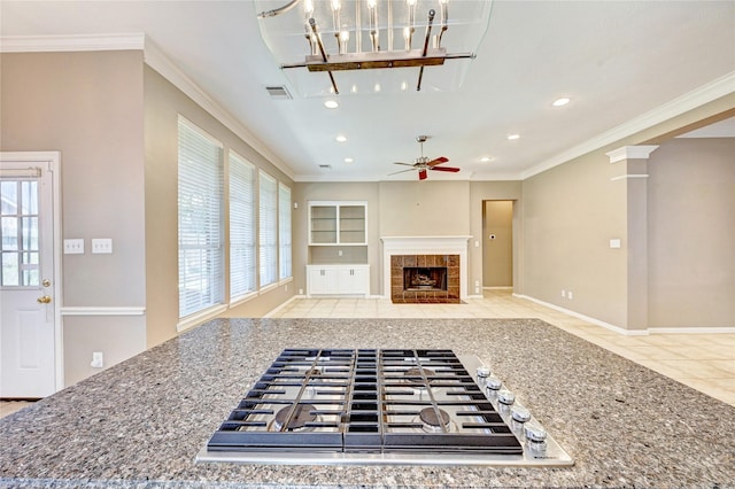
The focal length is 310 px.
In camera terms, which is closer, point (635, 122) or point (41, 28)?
point (41, 28)

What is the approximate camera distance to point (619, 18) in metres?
2.11

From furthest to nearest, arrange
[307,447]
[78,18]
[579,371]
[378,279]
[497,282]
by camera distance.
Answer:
1. [497,282]
2. [378,279]
3. [78,18]
4. [579,371]
5. [307,447]

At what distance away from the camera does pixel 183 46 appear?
2.39m

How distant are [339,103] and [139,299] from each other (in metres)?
2.59

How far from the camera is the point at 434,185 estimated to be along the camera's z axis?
6836 mm

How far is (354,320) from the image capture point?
1.53 metres

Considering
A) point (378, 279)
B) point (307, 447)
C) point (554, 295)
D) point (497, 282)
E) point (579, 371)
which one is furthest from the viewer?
point (497, 282)

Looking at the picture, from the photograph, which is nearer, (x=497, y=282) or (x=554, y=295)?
(x=554, y=295)

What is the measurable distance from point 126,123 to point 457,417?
2947mm

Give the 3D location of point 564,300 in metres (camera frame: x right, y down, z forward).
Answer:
(3.42, 0.97, 5.39)

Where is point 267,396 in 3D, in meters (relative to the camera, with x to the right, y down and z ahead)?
(-0.24, 0.37, 0.75)

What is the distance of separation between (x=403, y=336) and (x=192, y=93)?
310 centimetres

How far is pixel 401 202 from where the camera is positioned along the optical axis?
22.6 feet

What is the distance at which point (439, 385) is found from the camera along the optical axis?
76 centimetres

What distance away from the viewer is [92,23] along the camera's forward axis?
85.3 inches

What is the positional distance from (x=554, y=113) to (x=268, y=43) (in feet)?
11.7

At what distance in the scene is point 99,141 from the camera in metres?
2.38

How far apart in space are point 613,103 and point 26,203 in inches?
218

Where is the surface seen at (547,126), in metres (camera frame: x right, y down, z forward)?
(2.35, -1.54, 4.07)

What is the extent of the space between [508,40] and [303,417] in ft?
9.17

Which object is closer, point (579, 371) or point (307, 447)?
point (307, 447)

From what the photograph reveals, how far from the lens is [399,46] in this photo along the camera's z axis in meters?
1.76
